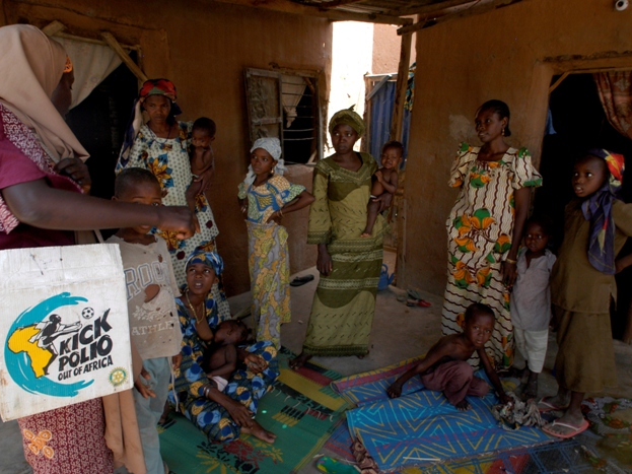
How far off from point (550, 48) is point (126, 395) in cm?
381

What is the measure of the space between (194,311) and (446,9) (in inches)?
152

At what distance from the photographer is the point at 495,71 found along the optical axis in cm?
391

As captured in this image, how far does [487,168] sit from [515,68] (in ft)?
3.98

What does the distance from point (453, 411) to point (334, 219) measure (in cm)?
159

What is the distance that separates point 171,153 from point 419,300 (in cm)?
291

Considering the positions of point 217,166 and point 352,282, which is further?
point 217,166

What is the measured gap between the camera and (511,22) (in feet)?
12.3

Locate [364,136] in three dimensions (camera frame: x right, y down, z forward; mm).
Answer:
(960, -1985, 8758)

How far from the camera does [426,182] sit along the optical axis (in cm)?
470

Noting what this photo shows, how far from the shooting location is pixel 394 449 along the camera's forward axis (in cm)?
263

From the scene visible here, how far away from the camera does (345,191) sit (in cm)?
332

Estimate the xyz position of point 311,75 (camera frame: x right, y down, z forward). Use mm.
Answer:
(-51, -1978, 5418)

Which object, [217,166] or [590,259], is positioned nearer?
[590,259]

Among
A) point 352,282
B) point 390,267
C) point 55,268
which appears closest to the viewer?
point 55,268

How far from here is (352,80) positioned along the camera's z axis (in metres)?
8.35

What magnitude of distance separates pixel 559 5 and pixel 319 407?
3506mm

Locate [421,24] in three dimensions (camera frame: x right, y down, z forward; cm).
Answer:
(107, -215, 450)

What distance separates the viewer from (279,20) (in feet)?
15.9

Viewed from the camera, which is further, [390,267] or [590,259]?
[390,267]

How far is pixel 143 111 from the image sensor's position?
3473 millimetres

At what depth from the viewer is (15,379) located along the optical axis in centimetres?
106

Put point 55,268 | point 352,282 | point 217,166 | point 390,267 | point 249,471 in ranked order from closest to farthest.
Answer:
1. point 55,268
2. point 249,471
3. point 352,282
4. point 217,166
5. point 390,267
